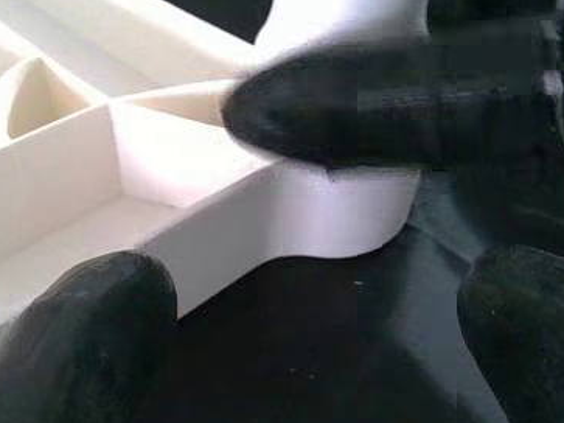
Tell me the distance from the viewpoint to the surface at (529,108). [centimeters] ~11.0 cm
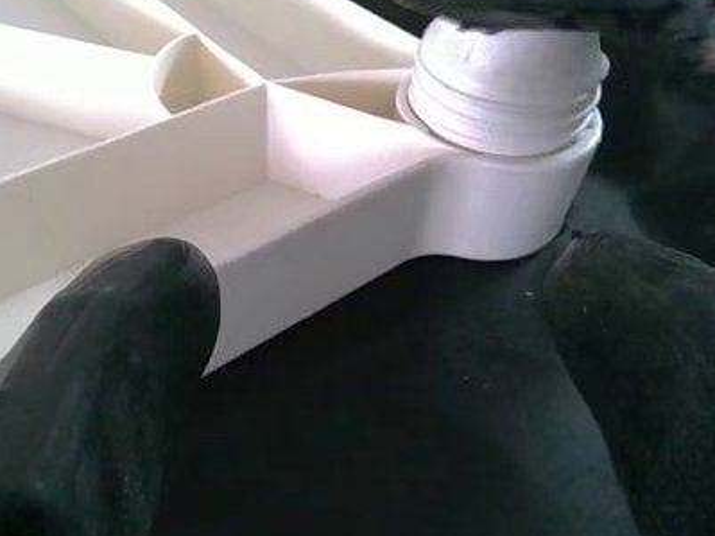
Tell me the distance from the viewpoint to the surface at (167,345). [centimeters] ~7.8 cm
